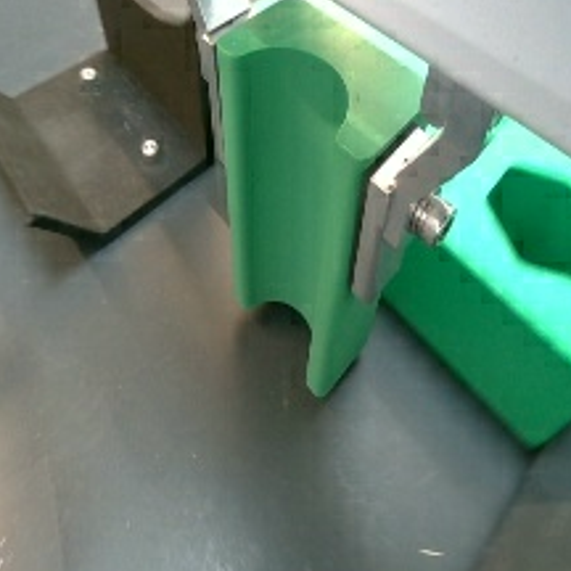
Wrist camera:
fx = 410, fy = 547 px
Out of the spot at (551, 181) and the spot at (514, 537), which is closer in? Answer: The spot at (514, 537)
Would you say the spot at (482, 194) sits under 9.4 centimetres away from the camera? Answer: No
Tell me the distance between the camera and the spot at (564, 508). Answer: 15.4 centimetres
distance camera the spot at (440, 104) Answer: 9.2 centimetres
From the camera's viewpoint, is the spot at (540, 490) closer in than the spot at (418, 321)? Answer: Yes
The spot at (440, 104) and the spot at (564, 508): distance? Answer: 13.2 centimetres
